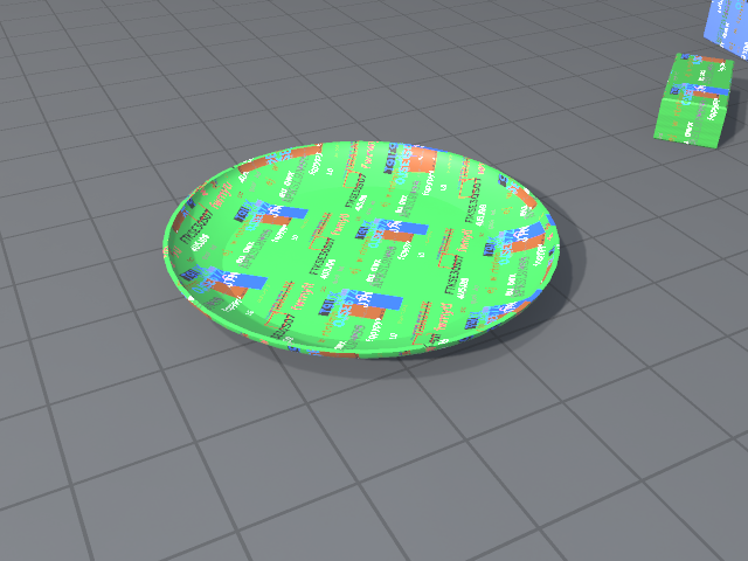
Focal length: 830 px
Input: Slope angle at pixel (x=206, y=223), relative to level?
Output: 26 deg
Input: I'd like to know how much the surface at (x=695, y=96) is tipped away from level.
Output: 1 deg
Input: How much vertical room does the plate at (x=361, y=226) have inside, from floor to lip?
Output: 0.5 inches
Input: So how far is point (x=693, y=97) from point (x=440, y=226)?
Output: 6.4 inches
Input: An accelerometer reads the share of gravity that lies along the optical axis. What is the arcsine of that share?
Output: 35 deg
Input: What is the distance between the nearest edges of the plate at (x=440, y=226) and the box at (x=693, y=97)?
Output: 4.4 inches
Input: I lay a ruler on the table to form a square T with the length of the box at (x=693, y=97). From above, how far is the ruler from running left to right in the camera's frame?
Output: 22 deg
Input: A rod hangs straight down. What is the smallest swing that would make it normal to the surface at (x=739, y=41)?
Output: 90 deg
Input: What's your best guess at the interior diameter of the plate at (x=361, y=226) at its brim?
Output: 5.9 inches
